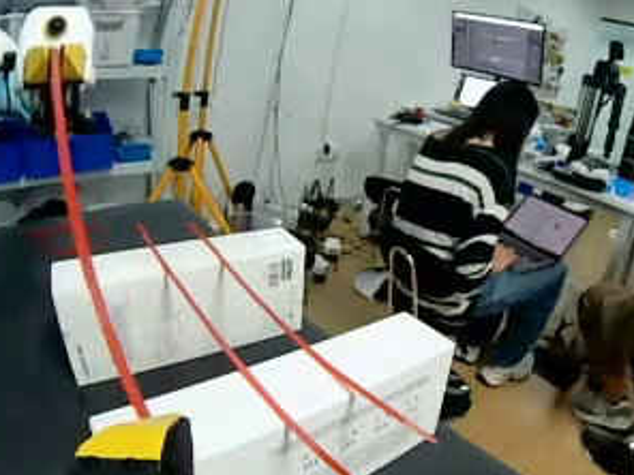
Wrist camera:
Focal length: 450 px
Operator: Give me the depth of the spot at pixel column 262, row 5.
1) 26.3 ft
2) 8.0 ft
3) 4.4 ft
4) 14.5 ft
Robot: 2)
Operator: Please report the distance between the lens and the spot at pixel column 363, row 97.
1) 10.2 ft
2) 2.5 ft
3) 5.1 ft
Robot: 1)
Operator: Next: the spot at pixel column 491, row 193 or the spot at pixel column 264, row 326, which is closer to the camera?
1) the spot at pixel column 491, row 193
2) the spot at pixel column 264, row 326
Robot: 2)
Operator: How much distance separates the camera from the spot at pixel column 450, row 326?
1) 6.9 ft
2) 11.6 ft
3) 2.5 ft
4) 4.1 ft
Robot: 4)
